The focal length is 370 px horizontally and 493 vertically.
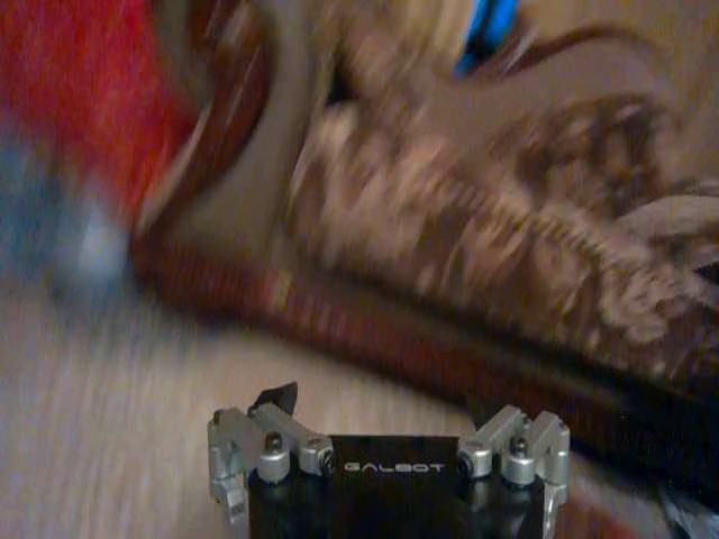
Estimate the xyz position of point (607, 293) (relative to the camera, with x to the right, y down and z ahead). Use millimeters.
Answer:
(523, 34, 785)

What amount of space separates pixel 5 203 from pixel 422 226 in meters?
0.825

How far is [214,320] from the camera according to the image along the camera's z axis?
0.786 meters

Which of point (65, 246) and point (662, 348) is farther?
point (662, 348)

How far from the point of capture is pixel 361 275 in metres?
0.723

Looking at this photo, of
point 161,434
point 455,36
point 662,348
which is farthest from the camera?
point 455,36

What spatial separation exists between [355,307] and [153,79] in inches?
21.15

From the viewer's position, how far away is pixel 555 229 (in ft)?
2.500

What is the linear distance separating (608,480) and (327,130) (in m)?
1.035

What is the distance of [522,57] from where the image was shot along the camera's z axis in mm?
1641

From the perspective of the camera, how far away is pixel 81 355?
2.252 feet

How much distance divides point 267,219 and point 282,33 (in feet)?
0.869

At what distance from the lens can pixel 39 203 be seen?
73.6 centimetres

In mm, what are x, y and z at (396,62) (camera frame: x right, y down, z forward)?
(69, -353, 815)

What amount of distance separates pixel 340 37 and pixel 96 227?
0.584 meters

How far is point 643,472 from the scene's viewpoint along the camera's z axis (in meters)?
1.012

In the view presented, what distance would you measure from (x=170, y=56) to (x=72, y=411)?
48.1cm

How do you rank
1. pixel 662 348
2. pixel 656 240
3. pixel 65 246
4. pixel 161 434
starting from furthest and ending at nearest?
1. pixel 656 240
2. pixel 662 348
3. pixel 65 246
4. pixel 161 434

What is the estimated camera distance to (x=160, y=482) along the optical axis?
55.5 cm

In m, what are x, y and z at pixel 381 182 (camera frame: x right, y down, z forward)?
(0.031, -0.127, 0.688)

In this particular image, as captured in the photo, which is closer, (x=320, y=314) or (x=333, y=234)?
(x=333, y=234)

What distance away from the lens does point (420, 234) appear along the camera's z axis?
71.0 cm

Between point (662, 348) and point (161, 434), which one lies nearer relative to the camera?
point (161, 434)
